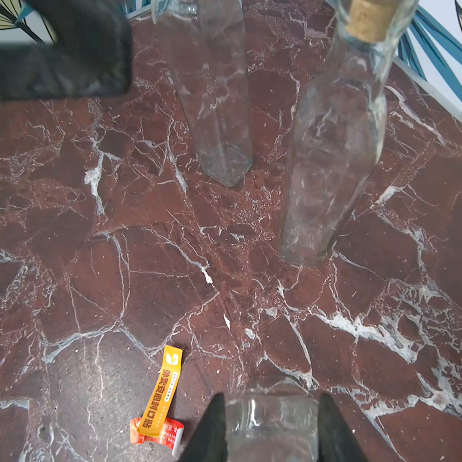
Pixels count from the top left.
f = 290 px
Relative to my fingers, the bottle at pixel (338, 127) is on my right.
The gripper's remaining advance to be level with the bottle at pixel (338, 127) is 3.8 inches.
